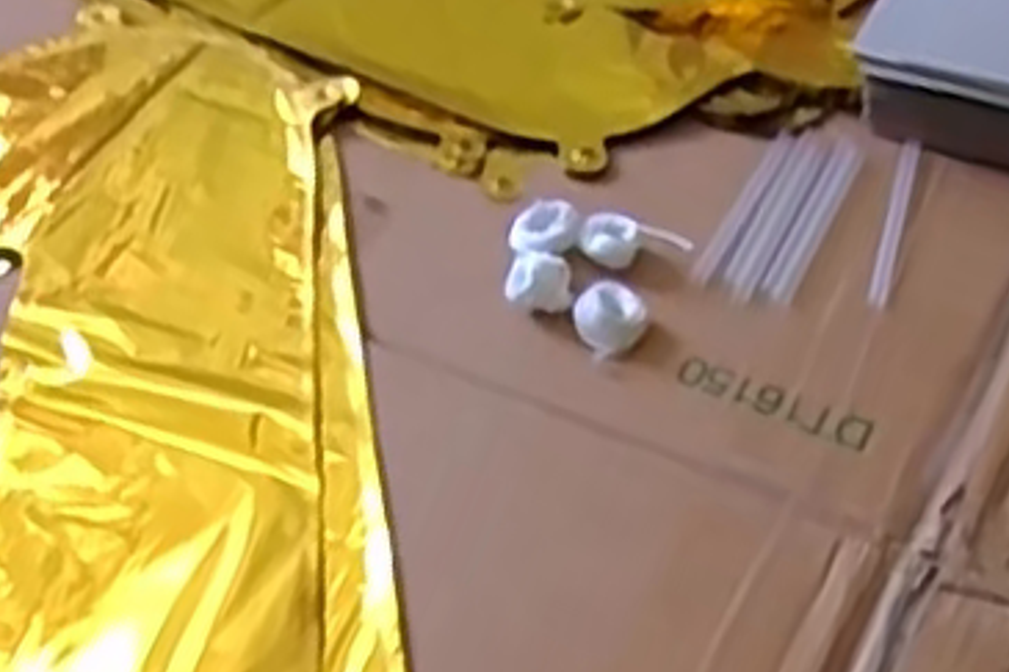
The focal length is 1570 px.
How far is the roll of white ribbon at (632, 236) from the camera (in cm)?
51.6
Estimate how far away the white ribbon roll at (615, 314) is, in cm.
50.1
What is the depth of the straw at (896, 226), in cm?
53.0
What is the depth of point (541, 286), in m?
0.50
